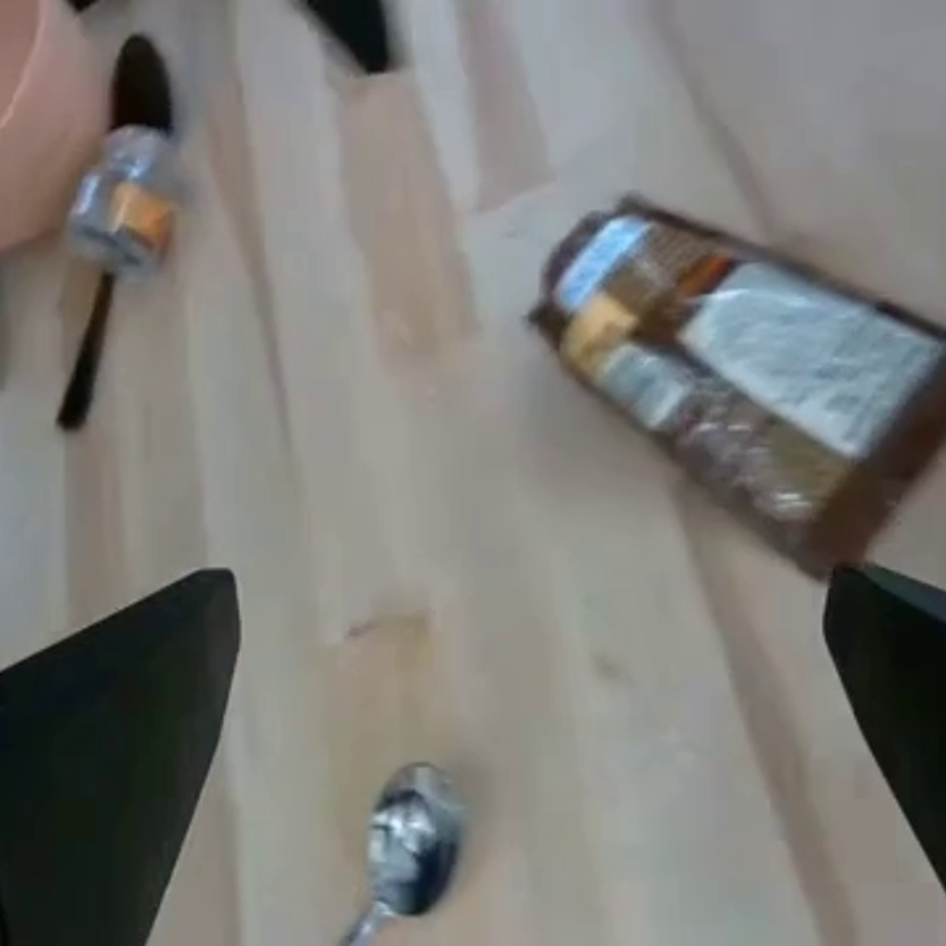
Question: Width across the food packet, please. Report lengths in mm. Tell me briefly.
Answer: My estimate is 72 mm.

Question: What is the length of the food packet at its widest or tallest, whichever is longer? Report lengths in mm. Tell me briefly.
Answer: It comes to about 119 mm.

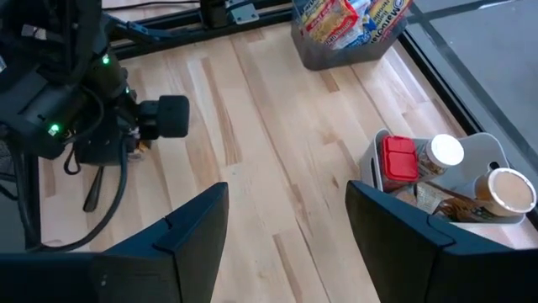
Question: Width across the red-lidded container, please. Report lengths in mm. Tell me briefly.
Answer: My estimate is 51 mm.

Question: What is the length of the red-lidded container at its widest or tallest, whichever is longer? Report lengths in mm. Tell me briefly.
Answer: It comes to about 72 mm.

